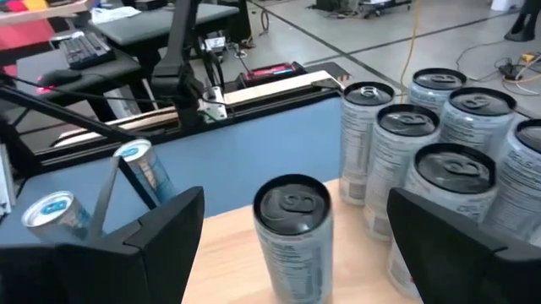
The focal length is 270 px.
Operator: I need the actual distance from the point at <417, 55> to the point at <185, 166>, not the on-screen one.
Robot: The distance is about 118.3 inches.
Operator: In this picture, how far from the camera is the point at <349, 172>?
Robot: I'd say 13.4 inches.
Operator: So how far away from us is the point at <417, 55> in this picture?
Robot: That's 111.1 inches.
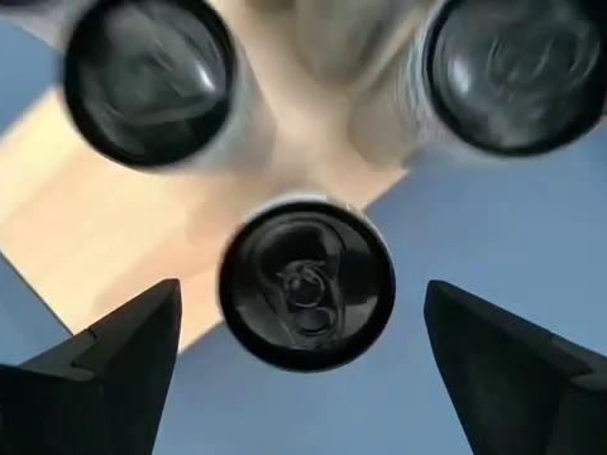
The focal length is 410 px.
Operator: I need the actual distance from the point at <363, 364> to the point at <397, 408>, not the on-screen one.
Robot: The distance is about 1.9 inches.
Operator: In this picture, how far from the camera is the point at <363, 364>?
Robot: I'd say 13.4 inches.
Operator: So how far away from us is the point at <397, 408> in this picture?
Robot: That's 13.7 inches.
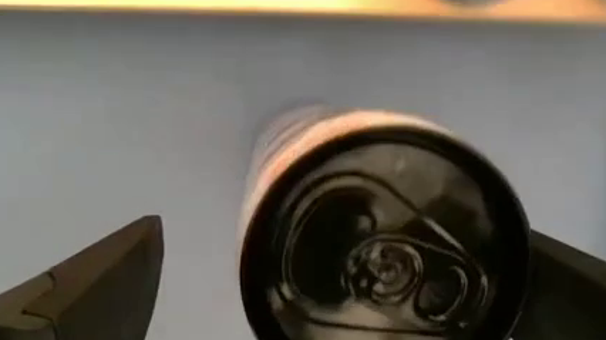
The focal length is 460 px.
Operator: I need the actual distance from the point at <445, 10> to the point at <195, 131>, not the on-screen one.
Robot: The distance is about 5.0 inches.
Operator: In this picture, how far from the camera is the point at <195, 131>?
Robot: I'd say 8.9 inches.
Operator: So how far away from us is the point at <381, 298> in this picture?
Robot: That's 3.4 inches.
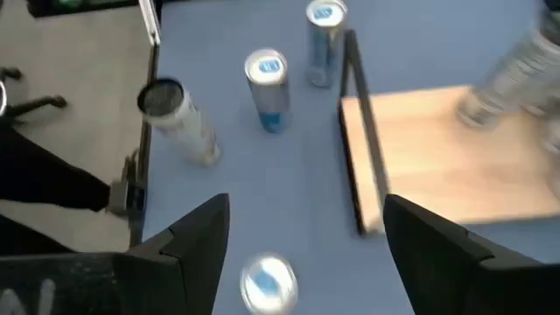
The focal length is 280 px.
Operator: I need the actual distance from the point at <334, 126> to the point at <48, 96>, not the on-screen one.
Robot: The distance is about 64.5 inches.
Operator: In this picture, how far from the camera is the point at <48, 96>?
Robot: I'd say 56.8 inches.
Operator: So how far away from us is the point at <113, 164> in this picture?
Robot: That's 53.2 inches.
